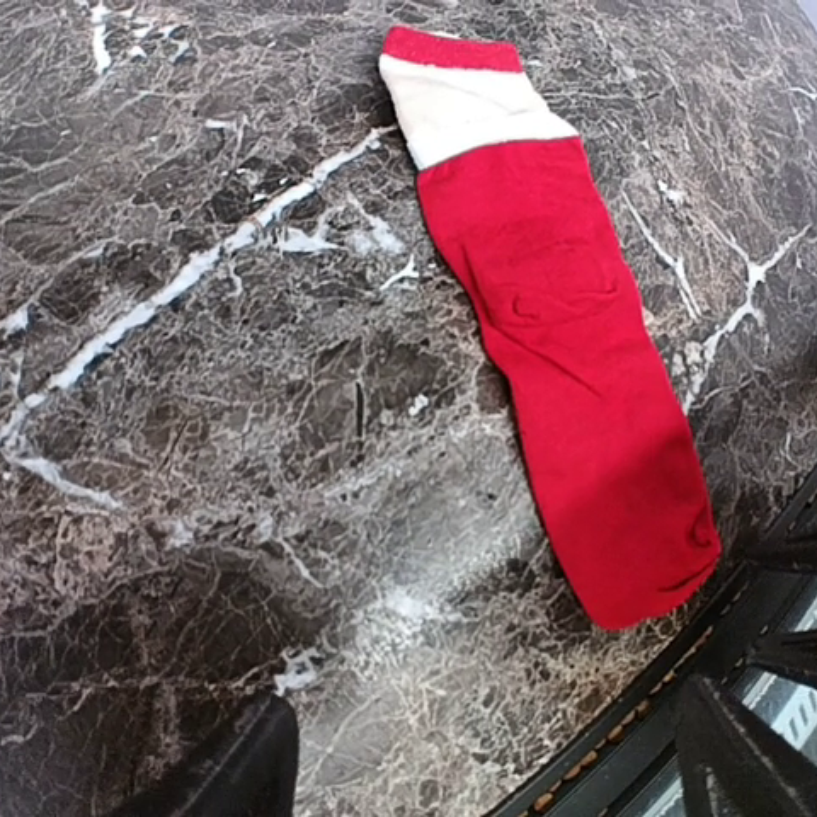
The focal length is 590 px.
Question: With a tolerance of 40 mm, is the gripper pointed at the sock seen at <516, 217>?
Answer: nope

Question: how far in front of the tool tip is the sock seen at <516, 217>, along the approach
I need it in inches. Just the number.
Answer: 6.4

